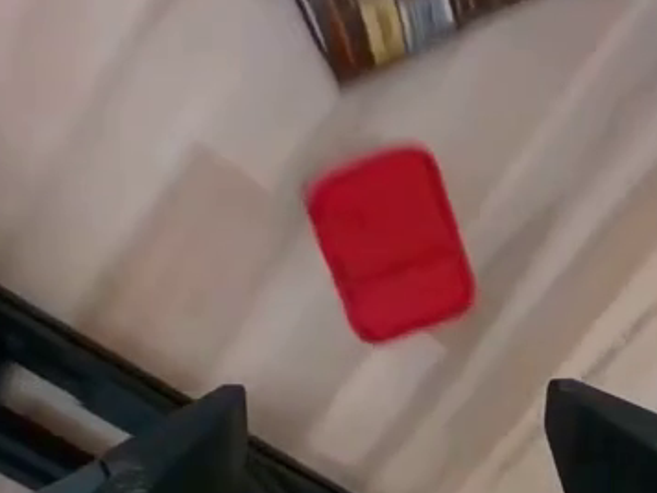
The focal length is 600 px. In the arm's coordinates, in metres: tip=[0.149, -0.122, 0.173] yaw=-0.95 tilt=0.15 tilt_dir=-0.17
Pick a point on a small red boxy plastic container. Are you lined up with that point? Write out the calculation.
Small red boxy plastic container: pixel (388, 240)
Going straight down, the gripper lands at: (332, 282)
Offset right in the picture ≈ 0.019 m
Offset up in the picture ≈ 0.015 m
Picture right, in the arm's axes = (cos(yaw), sin(yaw)) = (cos(-0.95), sin(-0.95)) = (0.582, -0.813)
Picture up, in the arm's axes = (-sin(yaw), cos(yaw)) = (0.813, 0.582)
Move = offset right * picture right + offset up * picture up = 0.019 * (0.582, -0.813) + 0.015 * (0.813, 0.582) = (0.023, -0.007) m
New position = tip + move = (0.149, -0.122) + (0.023, -0.007) = (0.172, -0.129) m
Distance to move = sqrt(0.023^2 + (-0.007)^2) = 0.024 m
Lined up (within 0.02 m)? 0.024 >= 0.02, so no
